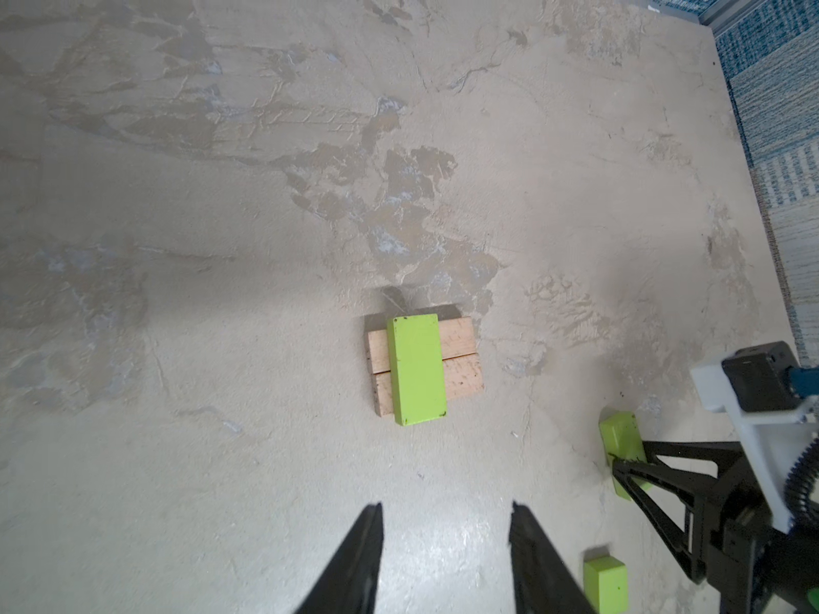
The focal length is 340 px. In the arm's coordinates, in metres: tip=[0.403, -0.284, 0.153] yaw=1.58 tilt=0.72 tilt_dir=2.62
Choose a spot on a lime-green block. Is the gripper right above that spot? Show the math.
Lime-green block: at (417, 385)
Going straight down, the gripper lands at: (354, 411)
Offset right in the picture: about 0.031 m
Offset up in the picture: about 0.017 m
Picture right, in the arm's axes = (cos(yaw), sin(yaw)) = (cos(1.58), sin(1.58)) = (-0.009, 1.000)
Picture up, in the arm's axes = (-sin(yaw), cos(yaw)) = (-1.000, -0.009)
Move = offset right * picture right + offset up * picture up = 0.031 * (-0.009, 1.000) + 0.017 * (-1.000, -0.009) = (-0.017, 0.031) m
Target = tip + move = (0.403, -0.284) + (-0.017, 0.031) = (0.386, -0.253) m
Length of the move = sqrt((-0.017)^2 + 0.031^2) = 0.035 m
Lined up (within 0.02 m)? 0.035 >= 0.02, so no
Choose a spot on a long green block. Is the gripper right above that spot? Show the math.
Long green block: at (618, 429)
Going straight down, the gripper lands at: (354, 411)
Offset right in the picture: about 0.218 m
Offset up in the picture: about -0.028 m
Picture right, in the arm's axes = (cos(yaw), sin(yaw)) = (cos(1.58), sin(1.58)) = (-0.009, 1.000)
Picture up, in the arm's axes = (-sin(yaw), cos(yaw)) = (-1.000, -0.009)
Move = offset right * picture right + offset up * picture up = 0.218 * (-0.009, 1.000) + (-0.028) * (-1.000, -0.009) = (0.026, 0.218) m
Target = tip + move = (0.403, -0.284) + (0.026, 0.218) = (0.429, -0.066) m
Length of the move = sqrt(0.026^2 + 0.218^2) = 0.220 m
Lined up (within 0.02 m)? 0.220 >= 0.02, so no
